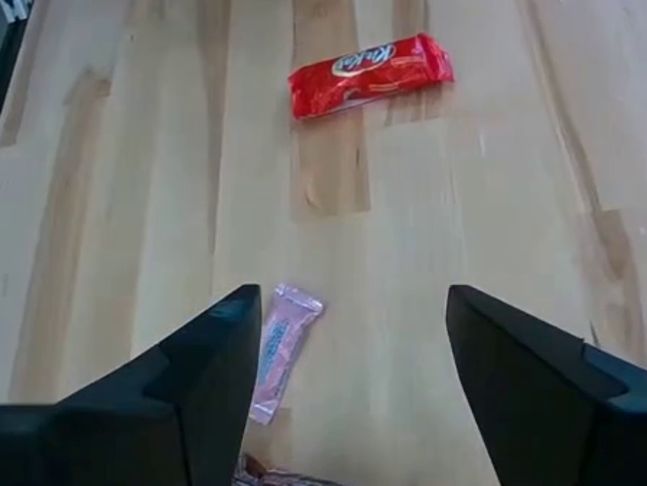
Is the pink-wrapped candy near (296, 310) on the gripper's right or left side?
Looks like left.

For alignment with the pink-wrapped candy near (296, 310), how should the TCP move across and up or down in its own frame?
You'd move 2.3 cm left and 5.6 cm down.

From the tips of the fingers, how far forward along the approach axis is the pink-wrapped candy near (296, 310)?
10.1 cm forward.

